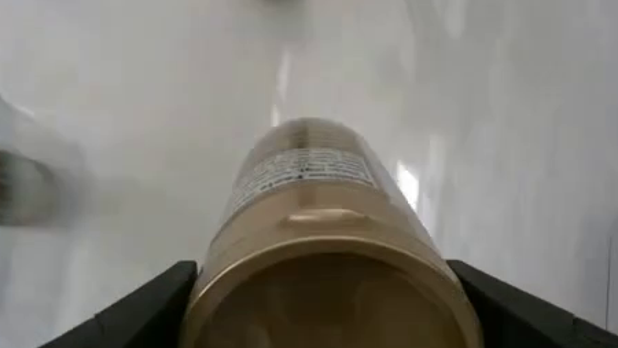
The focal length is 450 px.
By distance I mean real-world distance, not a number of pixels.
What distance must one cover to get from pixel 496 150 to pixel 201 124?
227mm

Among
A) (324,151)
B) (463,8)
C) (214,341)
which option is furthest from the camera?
(463,8)

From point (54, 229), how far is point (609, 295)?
1.387 ft

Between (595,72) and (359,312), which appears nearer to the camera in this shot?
(359,312)

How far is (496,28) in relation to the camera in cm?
35.8

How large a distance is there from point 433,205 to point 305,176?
0.254 meters

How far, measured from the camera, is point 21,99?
36.1 cm

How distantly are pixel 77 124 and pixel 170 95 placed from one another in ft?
0.269

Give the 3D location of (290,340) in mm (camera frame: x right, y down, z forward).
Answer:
(-4, 34, 89)

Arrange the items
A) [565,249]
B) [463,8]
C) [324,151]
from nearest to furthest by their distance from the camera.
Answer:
[324,151] < [565,249] < [463,8]

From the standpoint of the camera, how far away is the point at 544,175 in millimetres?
339

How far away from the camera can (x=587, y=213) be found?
1.097 feet

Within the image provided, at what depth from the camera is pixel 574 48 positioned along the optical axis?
0.353 meters

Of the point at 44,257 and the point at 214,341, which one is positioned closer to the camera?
the point at 214,341

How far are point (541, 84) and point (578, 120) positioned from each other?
3.8 centimetres

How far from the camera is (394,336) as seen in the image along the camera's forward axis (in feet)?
0.287

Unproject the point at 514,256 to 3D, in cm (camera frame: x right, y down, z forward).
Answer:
(14.9, 6.1, 33.1)

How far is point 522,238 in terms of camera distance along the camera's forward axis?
1.093 ft

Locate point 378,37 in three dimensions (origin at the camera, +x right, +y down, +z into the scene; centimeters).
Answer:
(5.3, -10.6, 36.0)

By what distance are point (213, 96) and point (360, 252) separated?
11.92 inches

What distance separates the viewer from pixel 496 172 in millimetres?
341

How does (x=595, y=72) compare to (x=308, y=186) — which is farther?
(x=595, y=72)

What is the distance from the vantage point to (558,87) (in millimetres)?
349
